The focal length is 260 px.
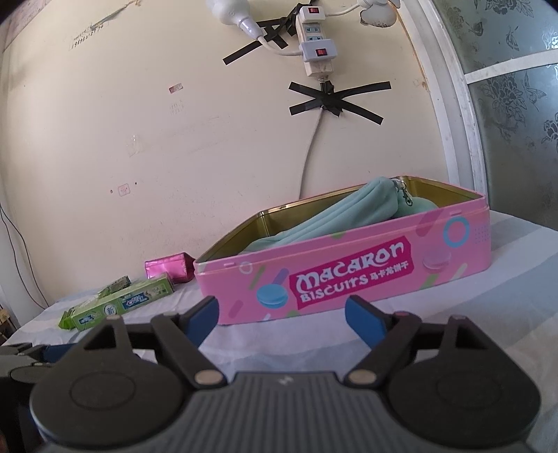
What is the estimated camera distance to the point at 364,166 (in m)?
0.490

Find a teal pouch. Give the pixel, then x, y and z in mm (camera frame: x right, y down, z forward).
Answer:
[331,219], at (45, -22, 247)

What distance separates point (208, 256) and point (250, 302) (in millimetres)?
81

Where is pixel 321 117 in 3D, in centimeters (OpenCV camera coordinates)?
(7.1, -24.4, 46.3)

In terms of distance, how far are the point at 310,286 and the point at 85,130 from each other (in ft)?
2.120

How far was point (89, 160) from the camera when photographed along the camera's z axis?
472 millimetres

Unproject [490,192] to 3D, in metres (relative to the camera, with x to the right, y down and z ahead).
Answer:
(0.438, -0.107, 0.418)

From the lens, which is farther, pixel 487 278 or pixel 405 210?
pixel 405 210

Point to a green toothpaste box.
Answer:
[122, 305]

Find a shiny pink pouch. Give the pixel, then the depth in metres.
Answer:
(167, 268), 0.417 metres

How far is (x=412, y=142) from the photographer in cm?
47.1

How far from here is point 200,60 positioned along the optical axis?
424 mm

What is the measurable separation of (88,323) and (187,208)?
1.005ft

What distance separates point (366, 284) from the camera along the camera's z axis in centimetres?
20.4

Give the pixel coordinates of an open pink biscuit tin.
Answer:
[348,264]

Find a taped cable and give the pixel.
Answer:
[313,139]

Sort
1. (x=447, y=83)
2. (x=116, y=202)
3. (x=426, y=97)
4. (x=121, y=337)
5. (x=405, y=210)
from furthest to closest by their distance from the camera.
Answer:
(x=116, y=202), (x=426, y=97), (x=447, y=83), (x=405, y=210), (x=121, y=337)

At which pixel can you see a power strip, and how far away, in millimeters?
[315,45], 366 millimeters

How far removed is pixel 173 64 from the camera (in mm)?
423

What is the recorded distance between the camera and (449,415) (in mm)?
37

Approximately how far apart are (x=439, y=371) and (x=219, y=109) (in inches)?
20.97

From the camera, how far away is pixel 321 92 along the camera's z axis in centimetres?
44.3

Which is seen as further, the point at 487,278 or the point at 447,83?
the point at 447,83
